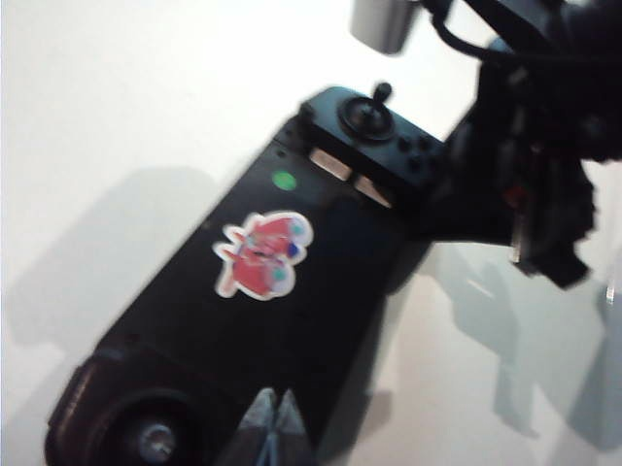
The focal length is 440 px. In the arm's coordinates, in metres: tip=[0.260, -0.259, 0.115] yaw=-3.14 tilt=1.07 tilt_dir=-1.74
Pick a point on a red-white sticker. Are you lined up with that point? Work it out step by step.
Red-white sticker: at (263, 254)
Spot straight below the gripper: (218, 449)
Error right in the picture ≈ 0.004 m
Error up in the picture ≈ 0.067 m
Picture right, in the arm's axes = (cos(yaw), sin(yaw)) = (cos(-3.14), sin(-3.14)) = (-1.000, -0.002)
Picture up, in the arm's axes = (-sin(yaw), cos(yaw)) = (0.002, -1.000)
Move = error right × picture right + error up × picture up = 0.004 × (-1.000, -0.002) + 0.067 × (0.002, -1.000) = (-0.004, -0.067) m
Target = tip + move = (0.260, -0.259) + (-0.004, -0.067) = (0.256, -0.326) m
Length of the move = √((-0.004)² + (-0.067)²) = 0.067 m
Lined up (within 0.02 m)? 0.067 ≥ 0.02, so no
